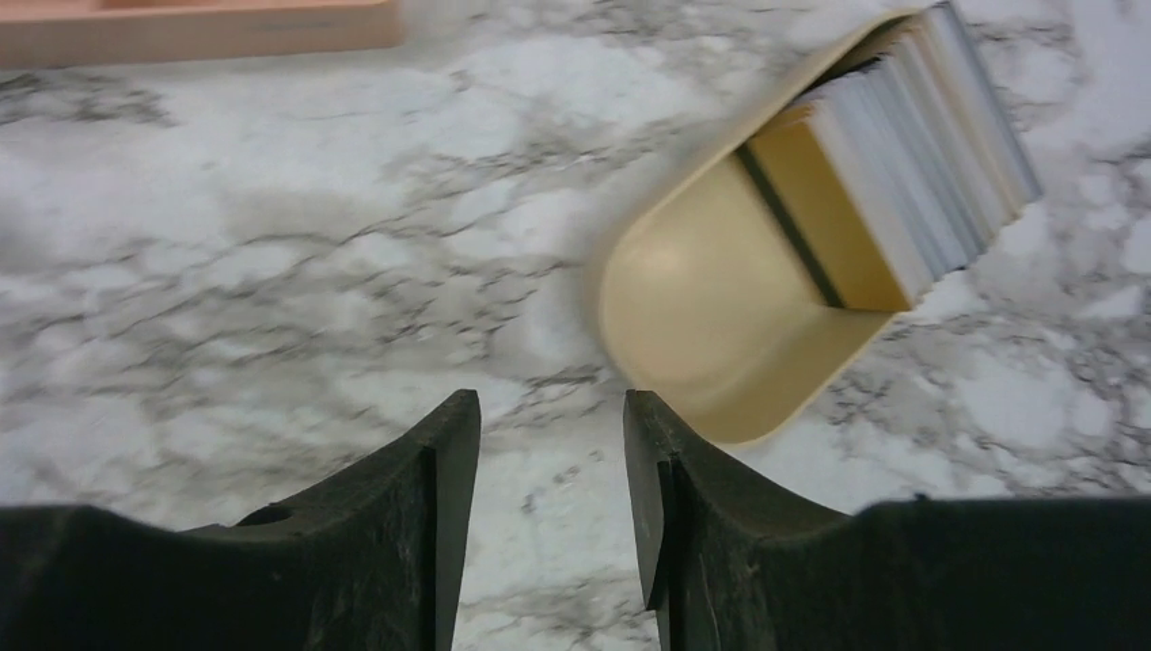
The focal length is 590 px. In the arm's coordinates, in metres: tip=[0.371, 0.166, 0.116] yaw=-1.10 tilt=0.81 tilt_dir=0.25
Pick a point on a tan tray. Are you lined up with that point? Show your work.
Tan tray: at (57, 33)
Going straight down, the gripper lands at: (508, 351)
Error right in the image ≈ -0.137 m
Error up in the image ≈ 0.106 m
Image right, in the arm's axes = (cos(yaw), sin(yaw)) = (cos(-1.10), sin(-1.10)) = (0.454, -0.891)
Image up, in the arm's axes = (-sin(yaw), cos(yaw)) = (0.891, 0.454)
Move = error right * image right + error up * image up = -0.137 * (0.454, -0.891) + 0.106 * (0.891, 0.454) = (0.032, 0.170) m
Goal = tip + move = (0.371, 0.166) + (0.032, 0.170) = (0.403, 0.336) m
Distance to move = sqrt(0.032^2 + 0.170^2) = 0.173 m
Lined up (within 0.02 m)? 0.173 >= 0.02, so no
